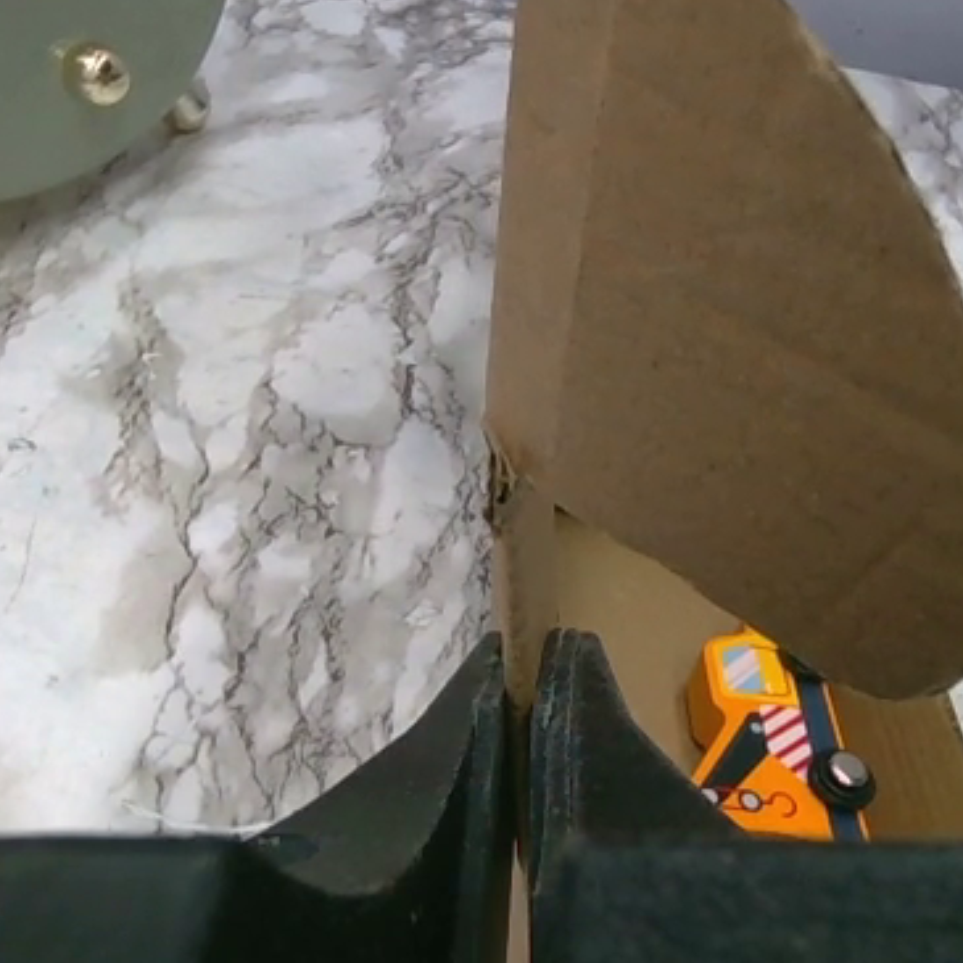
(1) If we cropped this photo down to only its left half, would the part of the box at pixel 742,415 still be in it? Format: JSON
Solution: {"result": "no"}
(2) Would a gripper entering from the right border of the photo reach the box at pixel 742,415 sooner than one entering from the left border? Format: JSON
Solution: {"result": "yes"}
